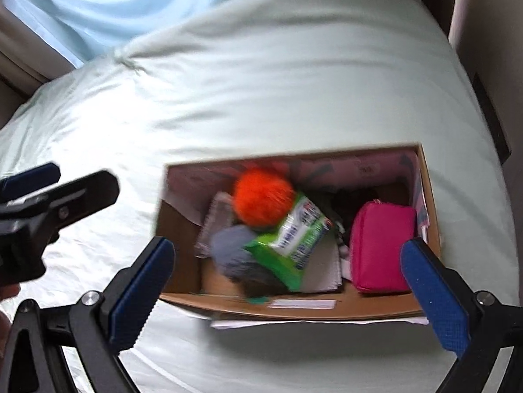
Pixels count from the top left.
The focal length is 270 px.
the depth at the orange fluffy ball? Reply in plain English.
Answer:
That's 28.9 cm.
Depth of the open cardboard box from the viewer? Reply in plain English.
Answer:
Depth: 21.9 cm.
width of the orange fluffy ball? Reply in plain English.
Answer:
7.3 cm
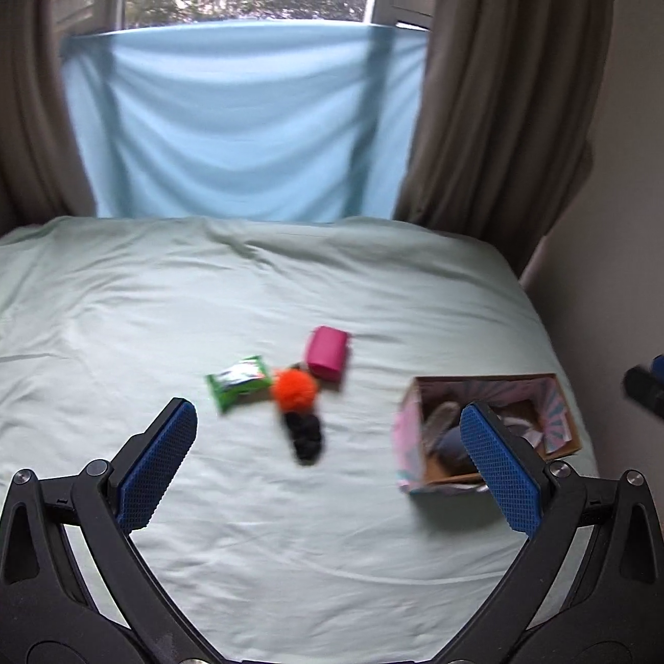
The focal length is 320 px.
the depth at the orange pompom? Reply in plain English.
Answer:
That's 49.7 cm.
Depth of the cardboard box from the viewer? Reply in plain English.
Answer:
Depth: 46.4 cm.
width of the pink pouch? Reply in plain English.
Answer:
7.4 cm
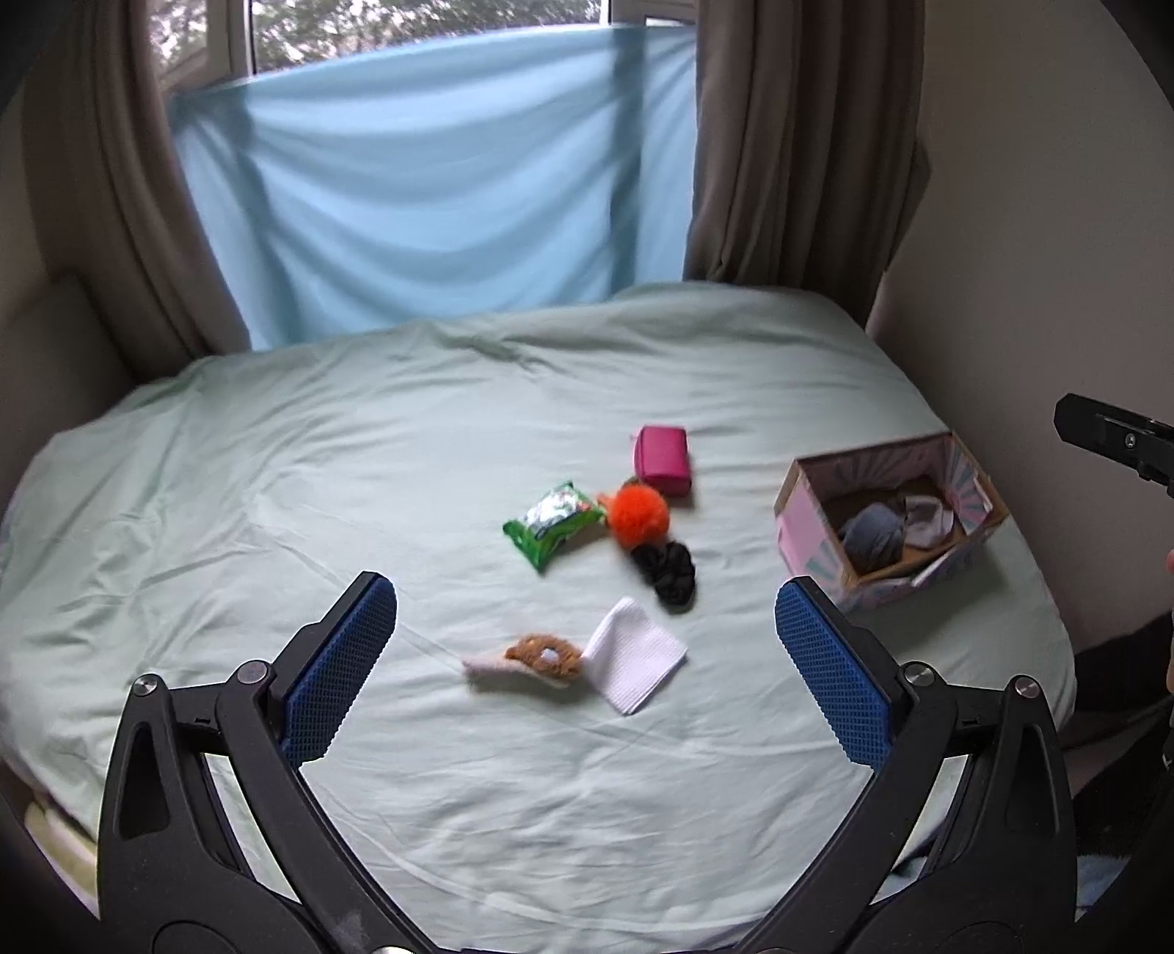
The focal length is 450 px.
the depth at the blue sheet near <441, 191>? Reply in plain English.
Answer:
That's 88.8 cm.
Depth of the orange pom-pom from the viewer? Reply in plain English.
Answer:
Depth: 51.1 cm.
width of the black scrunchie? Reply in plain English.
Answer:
5.7 cm
